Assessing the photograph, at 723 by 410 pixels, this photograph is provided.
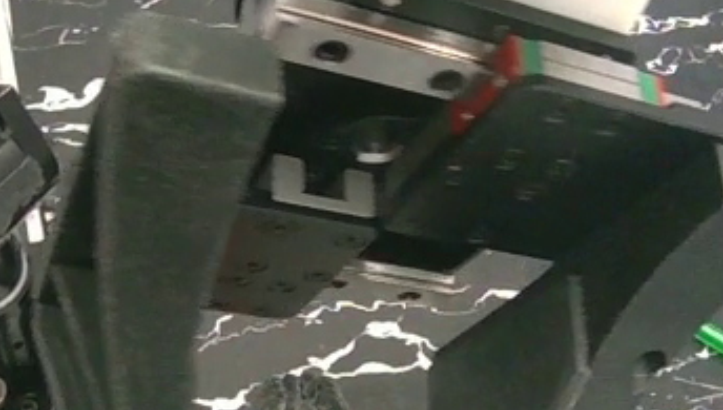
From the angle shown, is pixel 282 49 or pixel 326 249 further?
pixel 326 249

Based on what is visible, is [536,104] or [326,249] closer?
[536,104]

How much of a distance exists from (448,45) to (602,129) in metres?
0.028

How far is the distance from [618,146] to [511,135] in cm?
1.8

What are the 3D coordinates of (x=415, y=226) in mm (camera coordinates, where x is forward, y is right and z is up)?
(173, 10, -4)

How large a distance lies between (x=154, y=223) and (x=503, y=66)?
57mm

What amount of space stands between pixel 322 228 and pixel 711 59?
697 millimetres

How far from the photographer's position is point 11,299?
502 mm

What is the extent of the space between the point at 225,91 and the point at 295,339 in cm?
43.8

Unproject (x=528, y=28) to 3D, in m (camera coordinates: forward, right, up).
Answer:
(0.141, 0.025, 0.026)

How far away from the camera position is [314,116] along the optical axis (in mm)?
159

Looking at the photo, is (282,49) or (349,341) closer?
(282,49)

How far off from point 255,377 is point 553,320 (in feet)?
1.207

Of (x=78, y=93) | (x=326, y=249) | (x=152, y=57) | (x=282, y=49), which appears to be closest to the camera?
(x=152, y=57)

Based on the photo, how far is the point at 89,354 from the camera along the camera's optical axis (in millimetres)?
165

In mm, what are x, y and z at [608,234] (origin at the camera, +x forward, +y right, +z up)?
(171, 45, -6)

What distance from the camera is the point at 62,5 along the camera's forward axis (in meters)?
0.703

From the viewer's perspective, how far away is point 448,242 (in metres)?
0.178

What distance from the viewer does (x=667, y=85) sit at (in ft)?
2.492

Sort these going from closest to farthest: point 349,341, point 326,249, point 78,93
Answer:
1. point 326,249
2. point 349,341
3. point 78,93

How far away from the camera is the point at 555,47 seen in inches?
5.64

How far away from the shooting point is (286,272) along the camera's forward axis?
191 mm

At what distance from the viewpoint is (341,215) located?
17.1 centimetres
